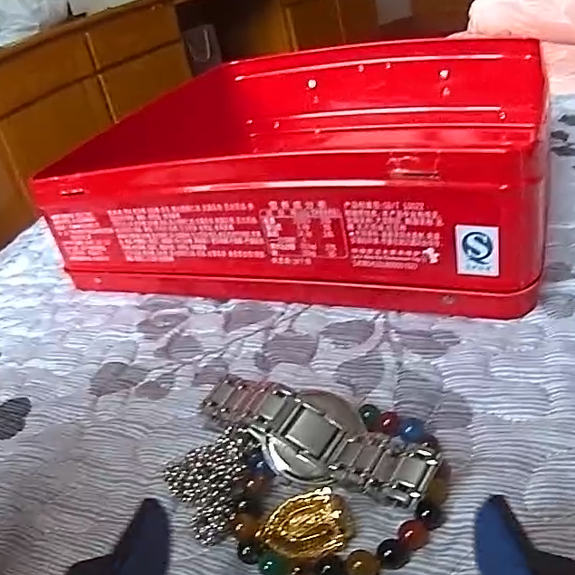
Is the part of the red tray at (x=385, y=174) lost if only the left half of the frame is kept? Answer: Yes.
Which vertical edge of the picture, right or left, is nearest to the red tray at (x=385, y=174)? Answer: Right.
